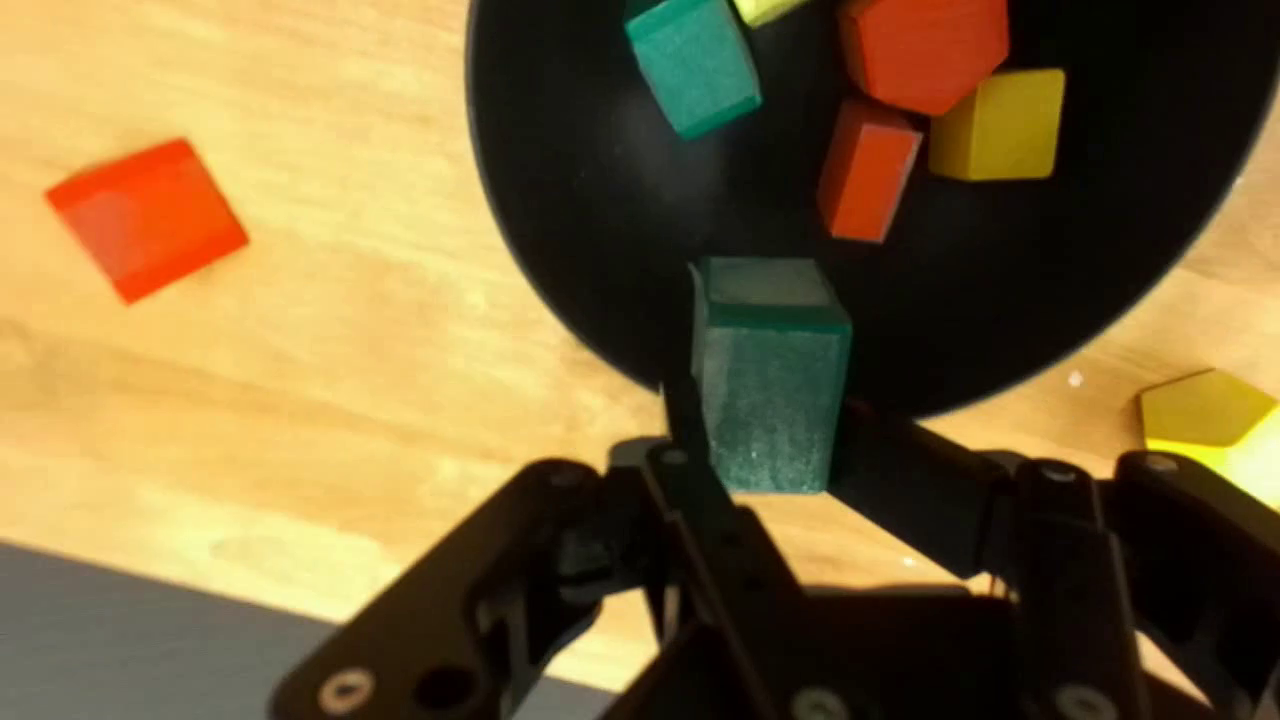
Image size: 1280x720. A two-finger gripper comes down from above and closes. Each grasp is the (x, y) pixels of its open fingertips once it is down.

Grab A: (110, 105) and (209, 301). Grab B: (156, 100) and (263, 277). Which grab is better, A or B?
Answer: A

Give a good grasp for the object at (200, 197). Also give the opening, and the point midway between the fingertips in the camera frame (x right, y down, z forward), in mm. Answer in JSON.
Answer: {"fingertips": [[96, 98], [226, 305]], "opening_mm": 75, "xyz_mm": [-161, -52, 248]}

